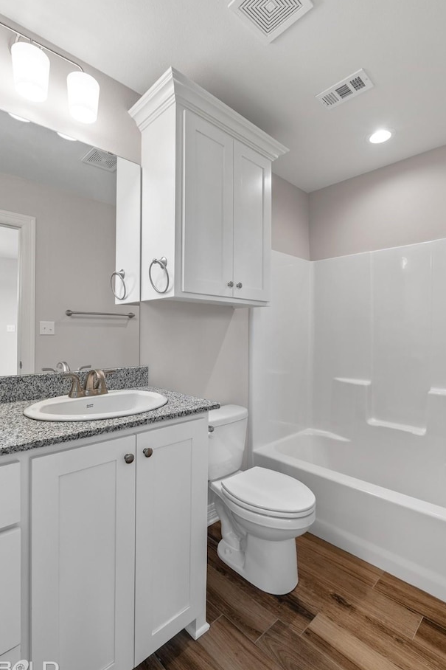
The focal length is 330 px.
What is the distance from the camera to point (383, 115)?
194cm

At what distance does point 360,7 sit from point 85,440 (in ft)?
6.16

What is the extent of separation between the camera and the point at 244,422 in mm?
2029

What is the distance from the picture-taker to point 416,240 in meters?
2.35

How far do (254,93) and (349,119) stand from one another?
24.3 inches

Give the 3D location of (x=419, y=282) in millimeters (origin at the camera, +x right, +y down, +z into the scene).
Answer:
(1340, -354, 2297)

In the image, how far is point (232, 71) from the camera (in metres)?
1.61

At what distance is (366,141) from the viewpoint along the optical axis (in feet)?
7.24

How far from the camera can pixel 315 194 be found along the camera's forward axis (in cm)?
293

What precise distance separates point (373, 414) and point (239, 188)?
185 centimetres

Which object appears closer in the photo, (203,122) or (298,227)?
(203,122)

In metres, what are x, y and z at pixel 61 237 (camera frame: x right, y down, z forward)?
(-0.71, -0.43, 1.45)

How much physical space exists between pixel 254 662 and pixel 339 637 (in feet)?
1.23

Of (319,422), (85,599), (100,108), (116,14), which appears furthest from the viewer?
(319,422)

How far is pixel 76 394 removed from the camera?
4.52ft

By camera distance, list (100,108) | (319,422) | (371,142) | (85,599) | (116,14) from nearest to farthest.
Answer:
(85,599), (116,14), (100,108), (371,142), (319,422)

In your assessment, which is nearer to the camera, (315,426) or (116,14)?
(116,14)

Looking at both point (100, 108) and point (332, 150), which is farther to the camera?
point (332, 150)

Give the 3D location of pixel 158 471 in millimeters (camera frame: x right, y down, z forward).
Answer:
(-228, 482, 1184)

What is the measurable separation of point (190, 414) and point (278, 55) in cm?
164

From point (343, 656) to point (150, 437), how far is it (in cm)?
114

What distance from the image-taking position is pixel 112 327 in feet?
5.26

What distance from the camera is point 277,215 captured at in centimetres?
262
